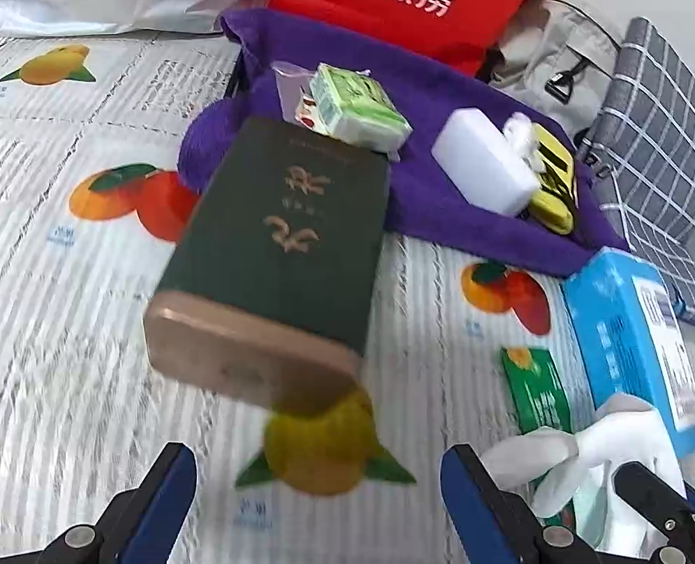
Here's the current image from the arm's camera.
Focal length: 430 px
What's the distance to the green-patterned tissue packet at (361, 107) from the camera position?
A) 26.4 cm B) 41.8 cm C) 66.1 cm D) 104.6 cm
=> A) 26.4 cm
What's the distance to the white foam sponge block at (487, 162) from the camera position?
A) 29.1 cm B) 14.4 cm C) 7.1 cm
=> A) 29.1 cm
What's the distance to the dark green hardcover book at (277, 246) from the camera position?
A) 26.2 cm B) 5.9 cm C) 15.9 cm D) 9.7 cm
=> C) 15.9 cm
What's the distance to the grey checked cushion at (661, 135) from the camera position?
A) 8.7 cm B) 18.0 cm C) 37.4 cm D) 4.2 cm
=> C) 37.4 cm
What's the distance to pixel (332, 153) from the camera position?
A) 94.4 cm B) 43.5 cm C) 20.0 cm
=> C) 20.0 cm
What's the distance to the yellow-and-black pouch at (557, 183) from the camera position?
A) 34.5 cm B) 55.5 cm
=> A) 34.5 cm
